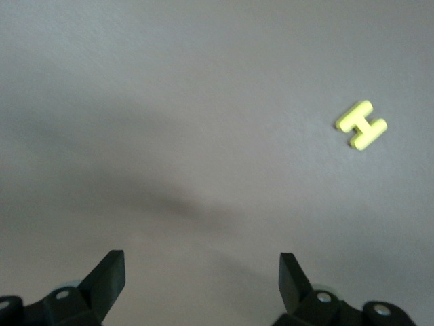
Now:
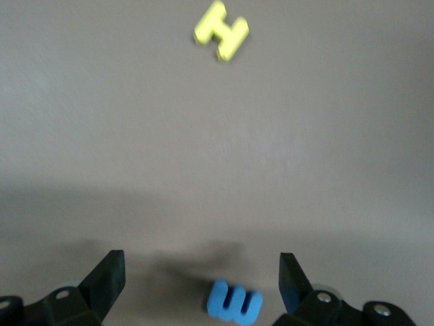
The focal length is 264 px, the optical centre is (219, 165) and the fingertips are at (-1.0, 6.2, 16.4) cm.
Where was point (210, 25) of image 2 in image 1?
[353, 120]
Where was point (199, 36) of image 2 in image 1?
[342, 128]
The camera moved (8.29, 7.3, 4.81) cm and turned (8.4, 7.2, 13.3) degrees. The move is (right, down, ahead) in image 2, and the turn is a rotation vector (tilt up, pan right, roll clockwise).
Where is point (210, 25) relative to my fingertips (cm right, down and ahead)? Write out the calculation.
Same point in image 1: (353, 120)
Lens distortion: small
Corrected for the turn = (353, 120) rotated by (-8.4, -7.2, -13.3) degrees = (303, 136)
Disparity in y = 136 - 25 = 111 px
Pixels from centre = 136 - 165 = -29 px
Depth = (focal length * move down - pixels from centre * move ahead) / disparity = (264 * 7.3 - (-29) * 4.81) / 111 = (1927.2 - (-139.49)) / 111 = 2066.69 / 111 = 18.6 cm
Right of the camera = (x - centre x) * depth / focal length = (210 - 219) * 18.6 / 264 = -0.6 cm
Down from the camera = (y - centre y) * depth / focal length = (25 - 165) * 18.6 / 264 = -9.9 cm
From the fingertips = (right, down, depth) - fingertips = (-0.6, -9.9, 18.6) - (-1.0, 6.2, 16.4) = (0.4, -16.1, 2.2) cm
Is that point where the fingertips would close? no
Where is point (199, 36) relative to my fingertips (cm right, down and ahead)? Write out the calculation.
Same point in image 1: (342, 128)
Lens distortion: small
Corrected for the turn = (342, 128) rotated by (-8.4, -7.2, -13.3) degrees = (296, 146)
Disparity in y = 146 - 36 = 110 px
Pixels from centre = 146 - 165 = -19 px
Depth = (focal length * move down - pixels from centre * move ahead) / disparity = (264 * 7.3 - (-19) * 4.81) / 110 = (1927.2 - (-91.39)) / 110 = 2018.59 / 110 = 18.4 cm
Right of the camera = (x - centre x) * depth / focal length = (199 - 219) * 18.4 / 264 = -1.4 cm
Down from the camera = (y - centre y) * depth / focal length = (36 - 165) * 18.4 / 264 = -9.0 cm
From the fingertips = (right, down, depth) - fingertips = (-1.4, -9.0, 18.4) - (-1.0, 6.2, 16.4) = (-0.4, -15.2, 2.0) cm
Is that point where the fingertips would close? no
